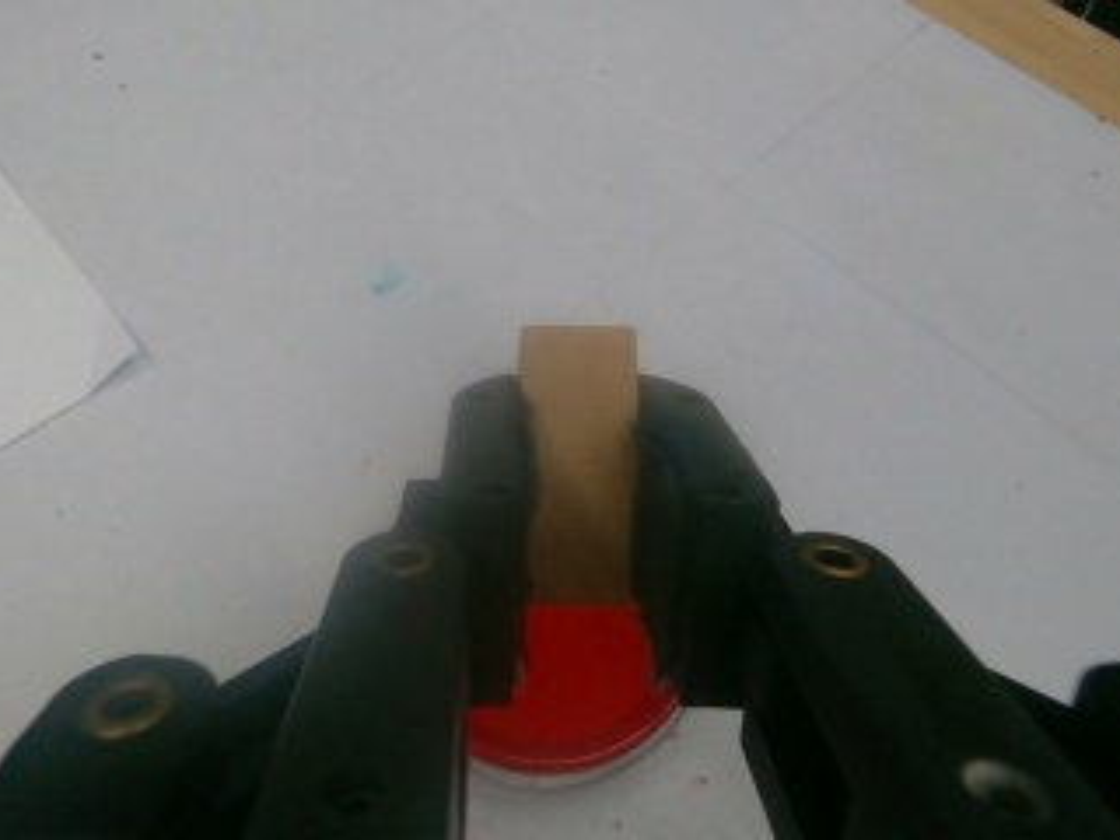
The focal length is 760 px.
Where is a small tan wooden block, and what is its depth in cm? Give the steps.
Pixel: (579, 358)
Endpoints: (577, 327), (577, 600)
Span in the image = 600 − 327 = 273 px
Real span ≈ 3.7 cm
Distance from the camera = focal length × real span ÷ span in the image = 760 × 3.7 ÷ 273 = 10.3 cm
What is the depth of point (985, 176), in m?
0.283
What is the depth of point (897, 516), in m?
0.213
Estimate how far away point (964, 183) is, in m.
0.281
